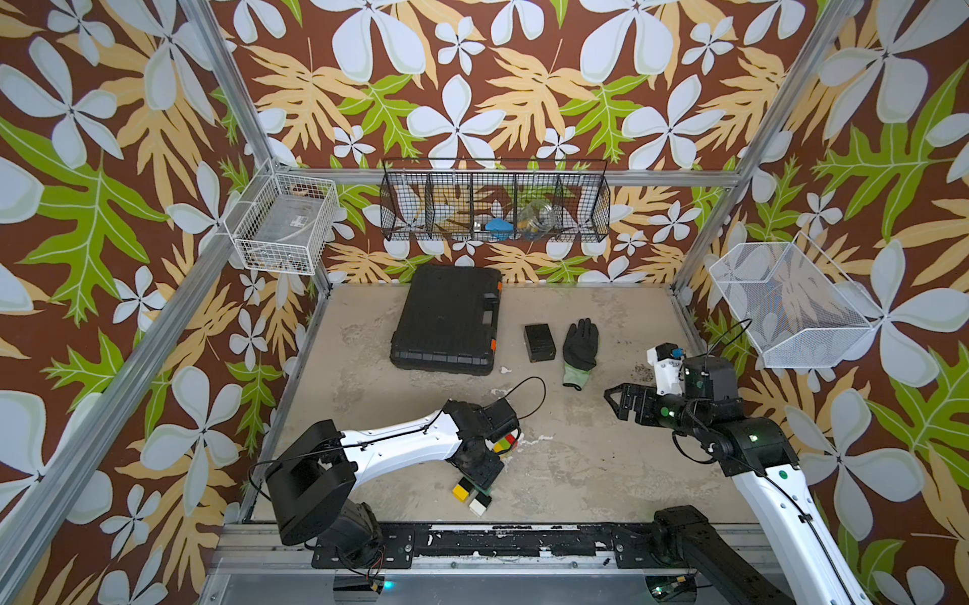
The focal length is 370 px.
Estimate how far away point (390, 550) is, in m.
0.751
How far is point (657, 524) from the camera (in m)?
0.680
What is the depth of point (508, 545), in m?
0.763
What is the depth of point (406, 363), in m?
0.979
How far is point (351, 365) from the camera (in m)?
1.039
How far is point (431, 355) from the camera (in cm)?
96.9
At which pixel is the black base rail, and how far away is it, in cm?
(361, 546), 64.3 cm
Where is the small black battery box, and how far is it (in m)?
(541, 348), 1.013 m
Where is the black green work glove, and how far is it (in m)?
(580, 347), 1.059 m
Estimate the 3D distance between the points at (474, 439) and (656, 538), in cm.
40.6
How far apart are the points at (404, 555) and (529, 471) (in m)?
0.314
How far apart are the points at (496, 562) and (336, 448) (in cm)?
47.8
